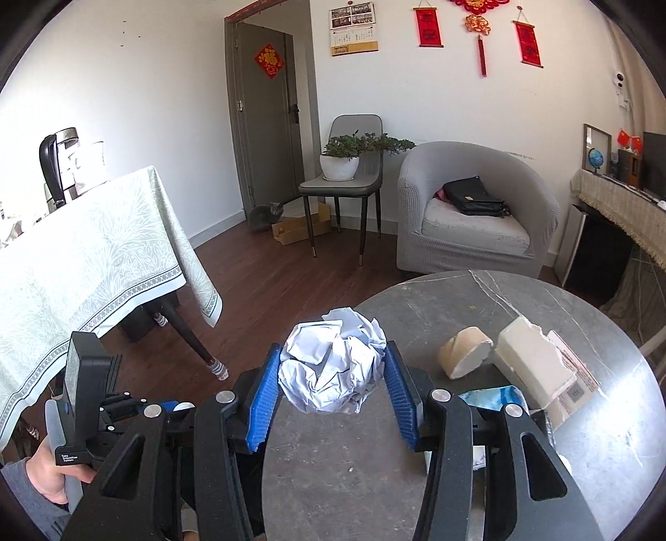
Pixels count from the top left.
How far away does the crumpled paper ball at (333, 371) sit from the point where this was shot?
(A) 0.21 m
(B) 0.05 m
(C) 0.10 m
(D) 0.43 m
(C) 0.10 m

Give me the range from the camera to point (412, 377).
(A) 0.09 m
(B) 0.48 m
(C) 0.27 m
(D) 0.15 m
(A) 0.09 m

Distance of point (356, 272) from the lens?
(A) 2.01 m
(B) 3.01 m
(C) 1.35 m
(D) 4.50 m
(C) 1.35 m

